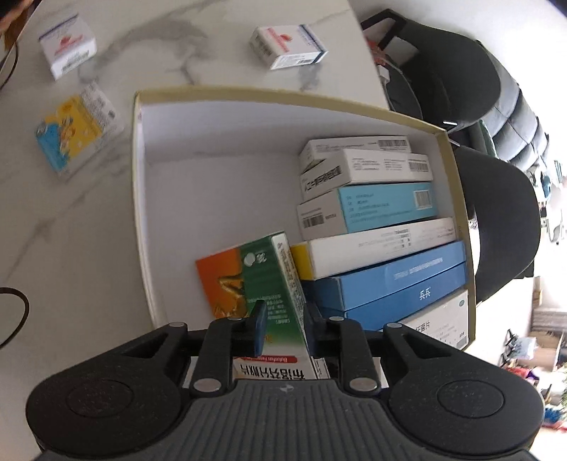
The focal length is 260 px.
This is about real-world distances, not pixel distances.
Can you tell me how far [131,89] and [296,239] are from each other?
0.824 feet

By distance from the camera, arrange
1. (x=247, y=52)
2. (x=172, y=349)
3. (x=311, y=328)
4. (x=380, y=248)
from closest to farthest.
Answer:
(x=172, y=349)
(x=311, y=328)
(x=380, y=248)
(x=247, y=52)

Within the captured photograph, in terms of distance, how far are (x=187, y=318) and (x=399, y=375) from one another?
7.81 inches

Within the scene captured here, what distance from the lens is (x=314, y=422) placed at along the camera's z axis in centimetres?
4.5

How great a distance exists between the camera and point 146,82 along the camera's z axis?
22.9cm

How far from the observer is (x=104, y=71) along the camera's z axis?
0.209 meters

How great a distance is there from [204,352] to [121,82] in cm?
31.0

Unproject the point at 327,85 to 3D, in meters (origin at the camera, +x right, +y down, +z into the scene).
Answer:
(0.057, -0.217, 0.311)

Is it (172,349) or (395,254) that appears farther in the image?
(395,254)

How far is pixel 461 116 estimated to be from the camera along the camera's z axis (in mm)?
746

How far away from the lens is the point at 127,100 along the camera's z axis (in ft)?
0.725

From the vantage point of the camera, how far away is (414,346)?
2.98 inches

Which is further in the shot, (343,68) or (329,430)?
(343,68)

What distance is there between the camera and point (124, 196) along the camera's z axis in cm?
21.7

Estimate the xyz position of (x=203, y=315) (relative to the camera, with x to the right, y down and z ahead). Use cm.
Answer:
(-7.4, 6.2, 22.6)

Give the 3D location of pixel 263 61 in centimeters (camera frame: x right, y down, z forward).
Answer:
(-2.8, -23.7, 28.2)

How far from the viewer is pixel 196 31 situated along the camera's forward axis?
0.831 feet

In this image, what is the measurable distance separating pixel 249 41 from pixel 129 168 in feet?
0.762

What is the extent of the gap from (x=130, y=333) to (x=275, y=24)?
0.442 metres

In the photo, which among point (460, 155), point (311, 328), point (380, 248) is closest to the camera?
point (311, 328)

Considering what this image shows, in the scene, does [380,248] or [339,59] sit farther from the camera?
[339,59]

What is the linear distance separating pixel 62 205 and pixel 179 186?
0.424ft

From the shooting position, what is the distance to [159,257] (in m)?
0.216
